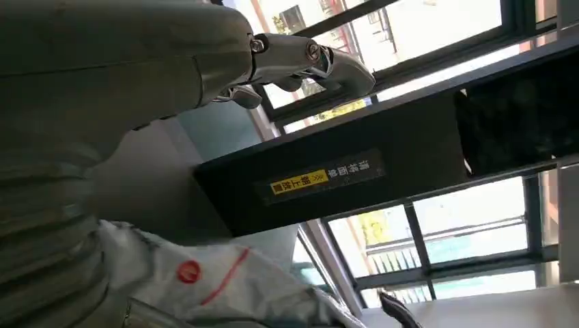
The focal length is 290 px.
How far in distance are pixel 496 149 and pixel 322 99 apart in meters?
1.772

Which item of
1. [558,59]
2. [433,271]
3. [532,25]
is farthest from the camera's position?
[433,271]

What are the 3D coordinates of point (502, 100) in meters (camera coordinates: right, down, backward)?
(0.220, -0.068, -0.305)

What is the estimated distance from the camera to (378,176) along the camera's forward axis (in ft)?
1.235

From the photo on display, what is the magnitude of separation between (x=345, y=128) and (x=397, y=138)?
0.204 ft

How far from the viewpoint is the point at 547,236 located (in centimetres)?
214.0

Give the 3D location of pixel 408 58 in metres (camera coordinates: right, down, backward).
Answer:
(0.717, -0.663, -1.815)

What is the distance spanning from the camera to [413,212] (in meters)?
2.289

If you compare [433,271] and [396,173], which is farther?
[433,271]

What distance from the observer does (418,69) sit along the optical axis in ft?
5.933

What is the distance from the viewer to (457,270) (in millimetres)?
2398

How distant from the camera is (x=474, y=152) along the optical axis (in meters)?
0.335

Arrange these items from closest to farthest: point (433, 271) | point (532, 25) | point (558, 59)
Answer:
point (558, 59) < point (532, 25) < point (433, 271)

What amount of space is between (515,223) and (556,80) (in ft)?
7.898

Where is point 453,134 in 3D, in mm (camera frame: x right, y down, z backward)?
(182, -35, -331)

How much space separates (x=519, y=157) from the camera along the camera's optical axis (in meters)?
0.328

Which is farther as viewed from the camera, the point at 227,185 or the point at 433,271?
the point at 433,271

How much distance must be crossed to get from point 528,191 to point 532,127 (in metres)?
2.220

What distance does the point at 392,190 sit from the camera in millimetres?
383

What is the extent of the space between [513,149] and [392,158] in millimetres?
130

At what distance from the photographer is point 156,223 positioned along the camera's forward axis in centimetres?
34.1

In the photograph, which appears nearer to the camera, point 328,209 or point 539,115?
point 539,115

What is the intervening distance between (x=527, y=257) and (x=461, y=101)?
2639mm
